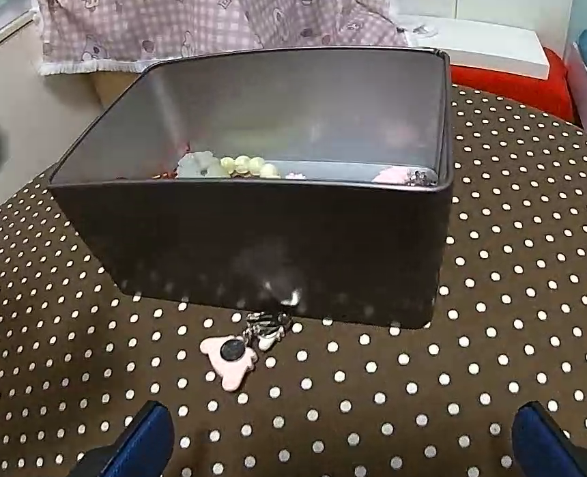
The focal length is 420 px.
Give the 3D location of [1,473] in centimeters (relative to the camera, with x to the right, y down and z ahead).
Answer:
(-13.5, 9.7, 13.2)

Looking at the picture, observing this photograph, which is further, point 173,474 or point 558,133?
point 558,133

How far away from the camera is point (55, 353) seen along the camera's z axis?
0.171m

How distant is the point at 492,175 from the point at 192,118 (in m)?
0.158

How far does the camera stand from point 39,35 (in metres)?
0.766

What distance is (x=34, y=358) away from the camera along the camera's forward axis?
6.74 inches

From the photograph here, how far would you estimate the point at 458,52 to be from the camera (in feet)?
3.252

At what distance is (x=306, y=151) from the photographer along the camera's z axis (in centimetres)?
21.4

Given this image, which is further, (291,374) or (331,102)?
(331,102)

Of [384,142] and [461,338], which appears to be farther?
[384,142]

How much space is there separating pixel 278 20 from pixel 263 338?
88.5 cm

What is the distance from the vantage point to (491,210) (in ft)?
0.603

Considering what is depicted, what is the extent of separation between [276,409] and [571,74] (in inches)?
52.81

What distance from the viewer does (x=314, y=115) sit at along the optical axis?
19.6 cm

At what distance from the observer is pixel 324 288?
0.143m

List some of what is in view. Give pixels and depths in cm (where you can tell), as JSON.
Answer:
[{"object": "cream bead string", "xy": [244, 166]}, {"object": "dark rectangular metal tin", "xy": [273, 247], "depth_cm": 13.3}, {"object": "silver keyring", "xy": [233, 353]}, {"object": "round counter", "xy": [547, 267], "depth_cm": 15.7}]

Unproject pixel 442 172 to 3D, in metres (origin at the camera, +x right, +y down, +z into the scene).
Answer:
(0.039, -0.018, 0.108)

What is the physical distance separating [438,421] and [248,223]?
0.089 meters
